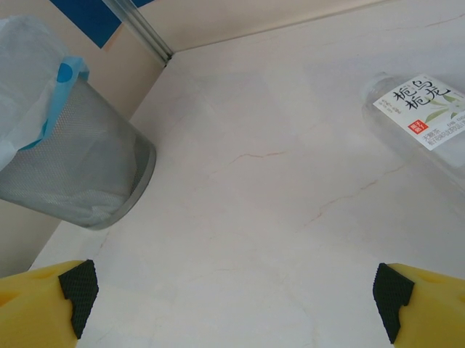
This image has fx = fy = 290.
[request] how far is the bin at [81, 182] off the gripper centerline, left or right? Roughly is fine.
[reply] Roughly 24 cm left.
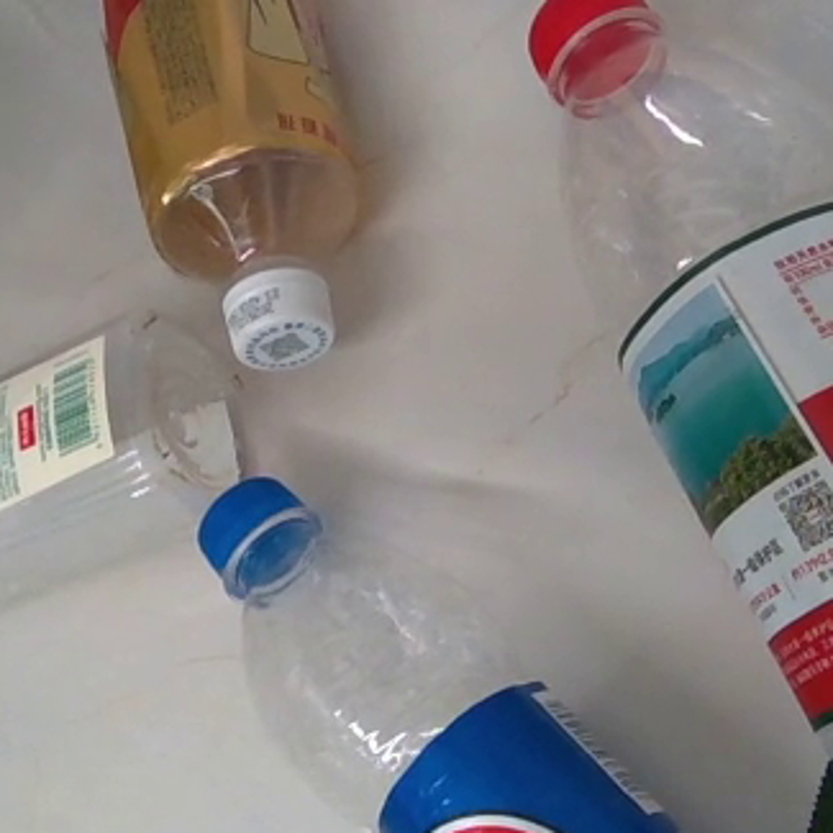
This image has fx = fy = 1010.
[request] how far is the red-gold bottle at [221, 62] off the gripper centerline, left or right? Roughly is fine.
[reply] Roughly 3 cm left.
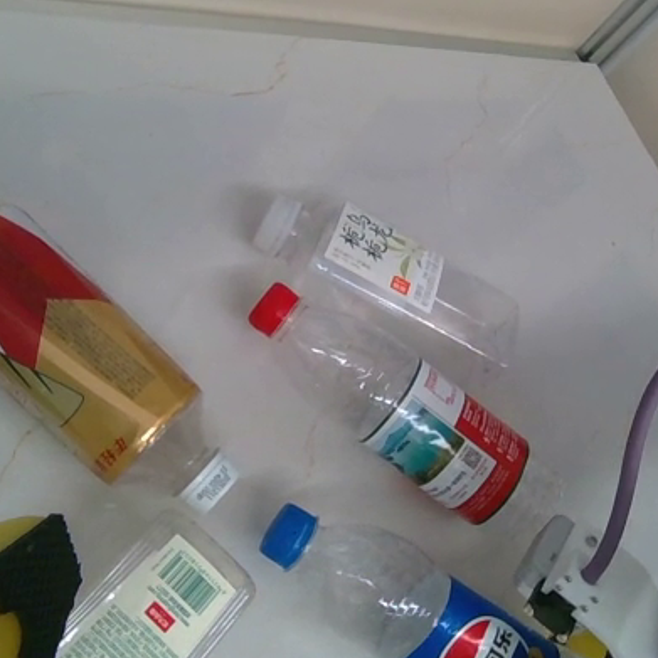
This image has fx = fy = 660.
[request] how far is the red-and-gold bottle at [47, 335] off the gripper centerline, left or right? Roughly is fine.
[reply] Roughly 16 cm left.
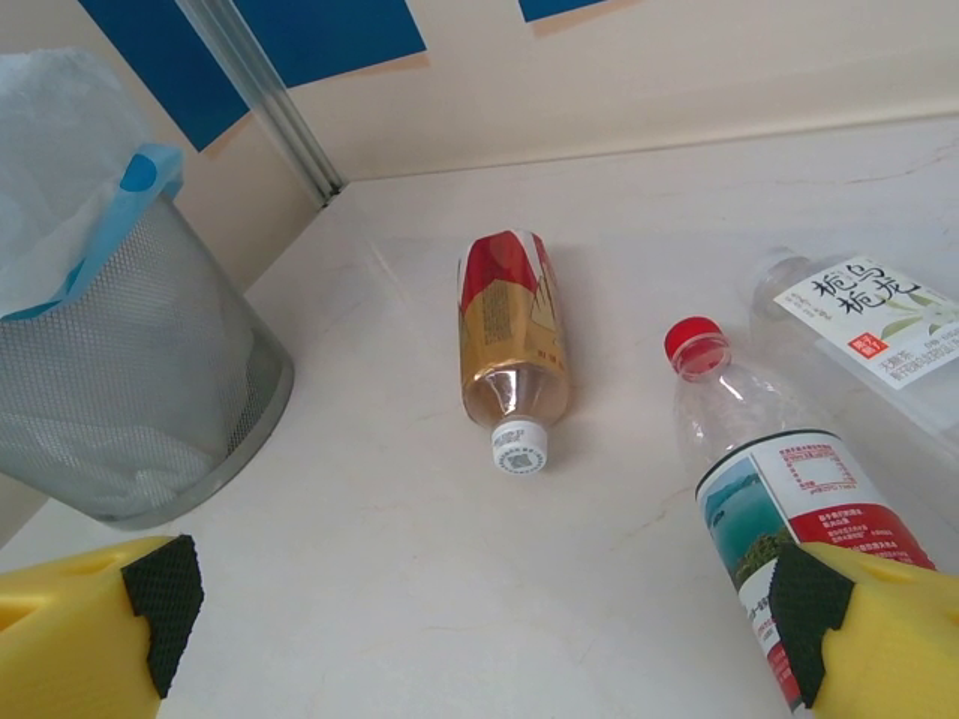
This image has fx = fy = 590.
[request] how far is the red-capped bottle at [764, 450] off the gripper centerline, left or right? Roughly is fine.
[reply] Roughly 12 cm right.
